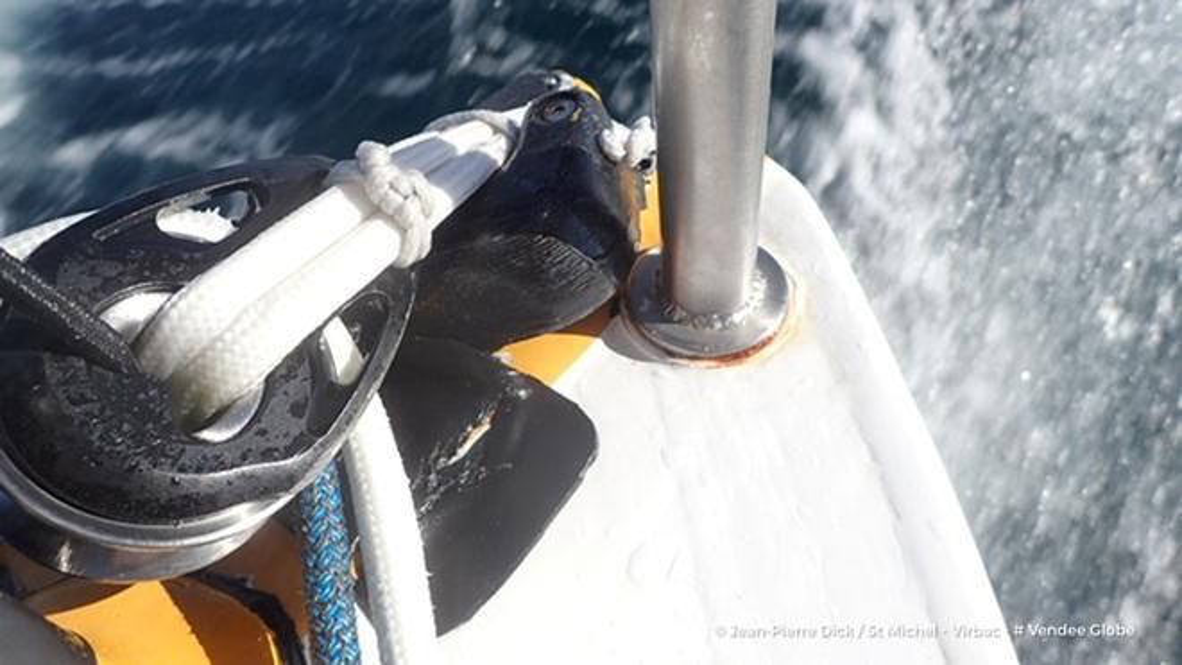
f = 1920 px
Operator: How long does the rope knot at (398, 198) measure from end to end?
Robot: close to 4.6 centimetres
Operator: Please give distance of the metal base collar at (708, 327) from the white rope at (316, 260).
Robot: My estimate is 24.8 centimetres.
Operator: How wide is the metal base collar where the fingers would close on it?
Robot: Close to 7.3 centimetres.
